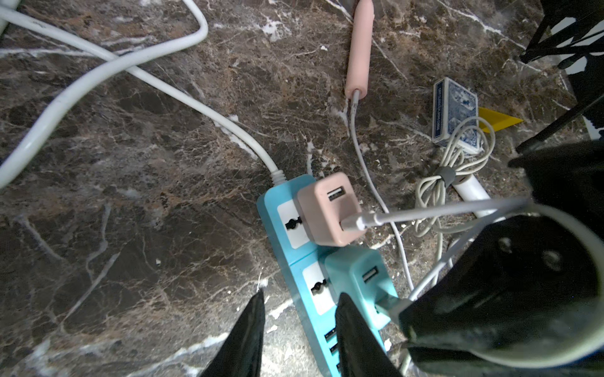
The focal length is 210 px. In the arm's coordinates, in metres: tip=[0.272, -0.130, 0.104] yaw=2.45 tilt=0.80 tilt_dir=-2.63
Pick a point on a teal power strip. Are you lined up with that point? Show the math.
Teal power strip: at (299, 254)
Spot straight below the gripper: (258, 275)
Gap right in the picture ≈ 0.024 m
Gap up in the picture ≈ 0.016 m
Picture right, in the arm's axes = (cos(yaw), sin(yaw)) = (cos(2.45), sin(2.45)) = (-0.770, 0.638)
Picture up, in the arm's axes = (-sin(yaw), cos(yaw)) = (-0.638, -0.770)
Move = gap right × picture right + gap up × picture up = 0.024 × (-0.770, 0.638) + 0.016 × (-0.638, -0.770) = (-0.029, 0.003) m
Goal = tip + move = (0.272, -0.130) + (-0.029, 0.003) = (0.243, -0.127) m
Distance to move = √((-0.029)² + 0.003²) = 0.029 m
Lined up (within 0.02 m)? 0.029 ≥ 0.02, so no
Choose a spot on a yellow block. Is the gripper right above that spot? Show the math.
Yellow block: at (500, 121)
Spot straight below the gripper: (258, 275)
Gap right in the picture ≈ 0.333 m
Gap up in the picture ≈ 0.182 m
Picture right, in the arm's axes = (cos(yaw), sin(yaw)) = (cos(2.45), sin(2.45)) = (-0.770, 0.638)
Picture up, in the arm's axes = (-sin(yaw), cos(yaw)) = (-0.638, -0.770)
Move = gap right × picture right + gap up × picture up = 0.333 × (-0.770, 0.638) + 0.182 × (-0.638, -0.770) = (-0.373, 0.072) m
Goal = tip + move = (0.272, -0.130) + (-0.373, 0.072) = (-0.101, -0.058) m
Distance to move = √((-0.373)² + 0.072²) = 0.380 m
Lined up (within 0.02 m)? 0.380 ≥ 0.02, so no
